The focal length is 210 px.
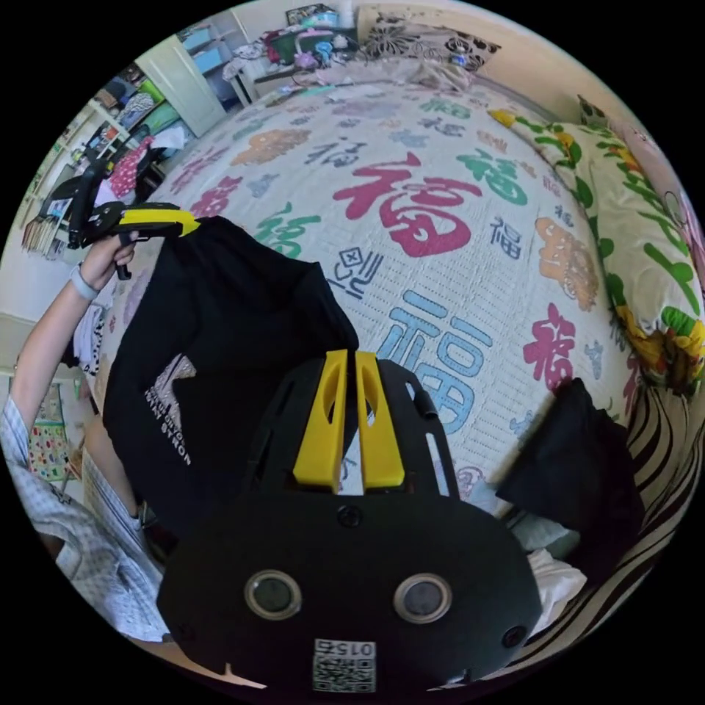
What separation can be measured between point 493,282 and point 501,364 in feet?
0.280

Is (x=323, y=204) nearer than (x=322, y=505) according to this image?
No

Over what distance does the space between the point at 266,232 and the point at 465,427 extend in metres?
0.301

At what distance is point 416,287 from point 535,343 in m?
0.146

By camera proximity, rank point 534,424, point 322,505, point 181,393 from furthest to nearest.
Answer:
point 181,393 → point 534,424 → point 322,505

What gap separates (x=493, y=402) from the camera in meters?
0.170

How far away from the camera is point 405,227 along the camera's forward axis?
190mm

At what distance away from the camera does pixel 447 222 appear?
0.614 ft

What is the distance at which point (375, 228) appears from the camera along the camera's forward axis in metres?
0.193

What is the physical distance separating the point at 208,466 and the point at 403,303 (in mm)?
286

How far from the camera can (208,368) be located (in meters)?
0.202

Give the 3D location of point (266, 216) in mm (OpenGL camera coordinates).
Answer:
(-109, 176, -211)

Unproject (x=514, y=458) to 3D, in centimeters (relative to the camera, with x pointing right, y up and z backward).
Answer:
(17.0, -10.7, -16.2)

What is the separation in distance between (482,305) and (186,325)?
337 millimetres

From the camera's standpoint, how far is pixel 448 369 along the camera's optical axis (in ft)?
0.578

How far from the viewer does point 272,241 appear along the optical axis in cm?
20.5

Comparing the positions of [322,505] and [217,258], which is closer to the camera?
[322,505]

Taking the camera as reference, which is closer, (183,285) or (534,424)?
(534,424)

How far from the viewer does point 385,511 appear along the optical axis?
0.148 ft

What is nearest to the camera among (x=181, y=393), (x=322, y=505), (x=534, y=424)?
(x=322, y=505)

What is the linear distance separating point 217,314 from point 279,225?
0.418 ft

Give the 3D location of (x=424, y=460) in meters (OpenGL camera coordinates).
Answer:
(0.024, -0.035, -0.062)

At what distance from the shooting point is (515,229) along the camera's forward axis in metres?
0.180
